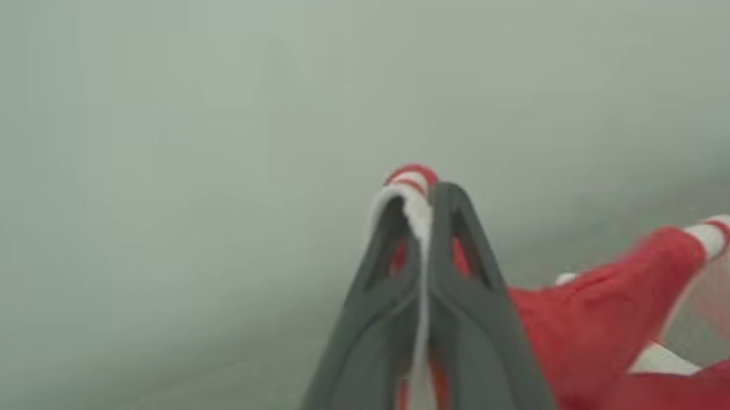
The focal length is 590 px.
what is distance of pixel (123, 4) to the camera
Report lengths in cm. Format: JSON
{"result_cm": 36.0}
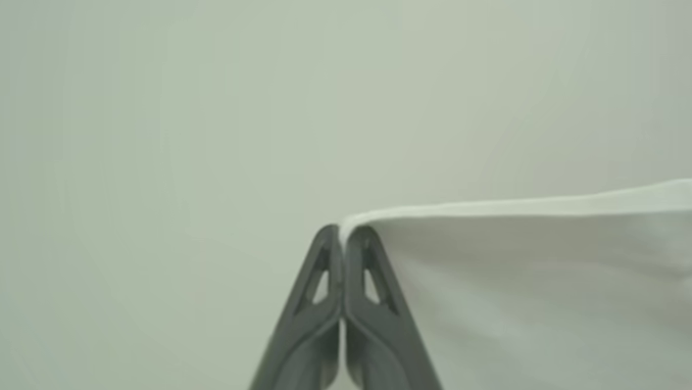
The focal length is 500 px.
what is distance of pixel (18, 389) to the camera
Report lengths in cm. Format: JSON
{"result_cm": 36.5}
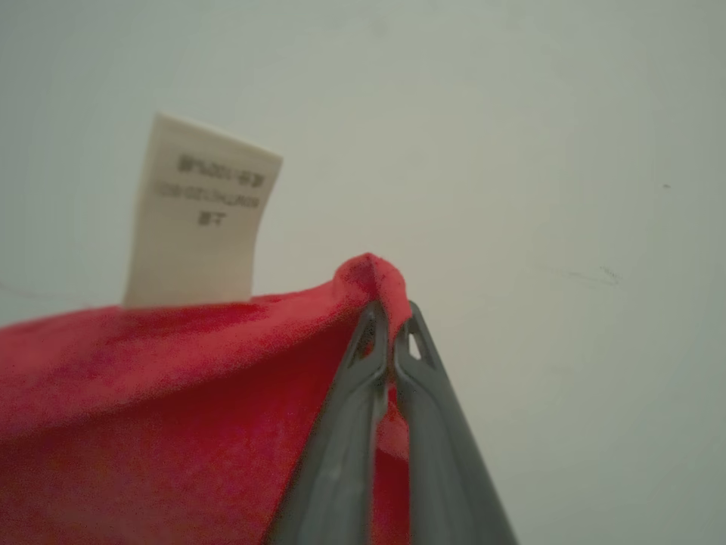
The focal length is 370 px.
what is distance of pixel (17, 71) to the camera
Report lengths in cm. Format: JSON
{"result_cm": 48.9}
